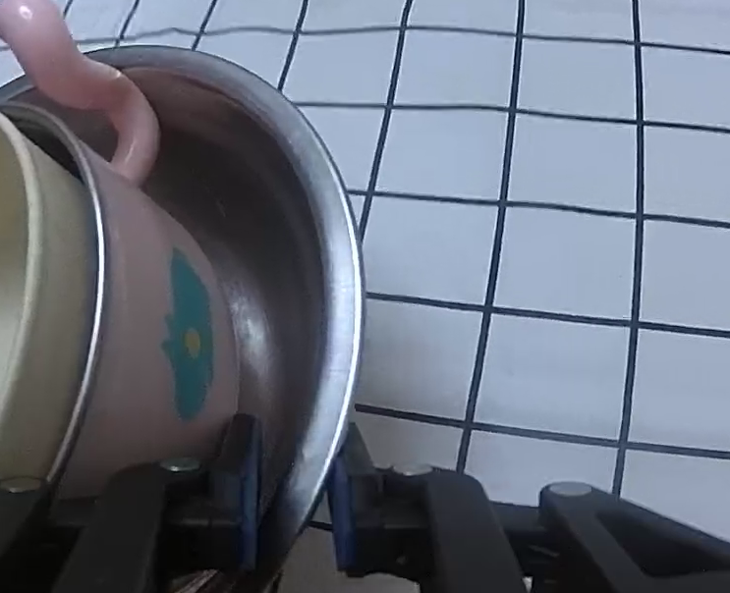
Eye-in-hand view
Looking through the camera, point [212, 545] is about 9.2 cm away.
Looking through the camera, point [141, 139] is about 16.9 cm away.
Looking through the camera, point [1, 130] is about 12.5 cm away.
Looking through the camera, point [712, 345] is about 20.7 cm away.
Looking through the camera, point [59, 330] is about 11.0 cm away.
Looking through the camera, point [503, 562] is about 7.5 cm away.
